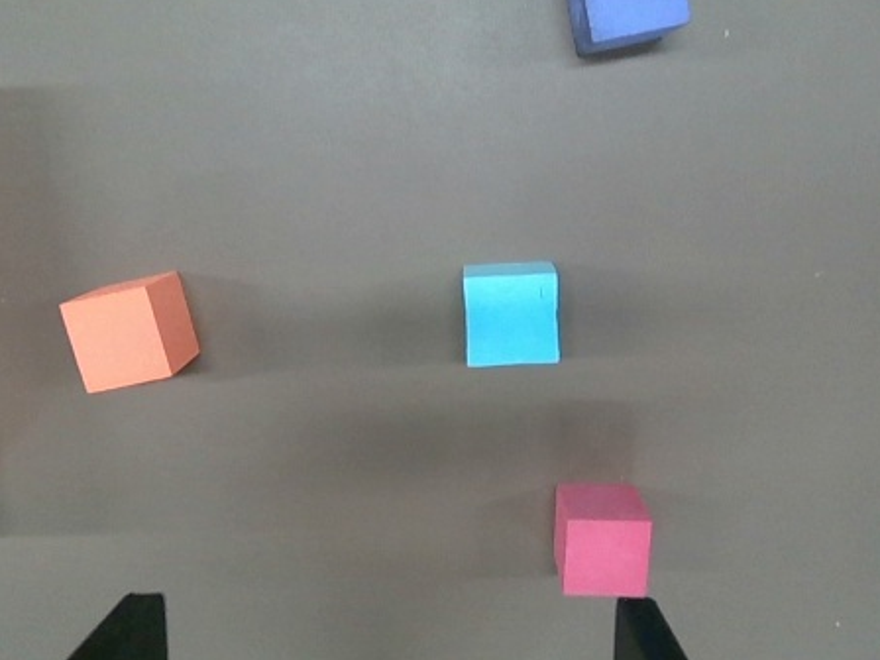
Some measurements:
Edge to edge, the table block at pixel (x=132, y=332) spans 77 mm.
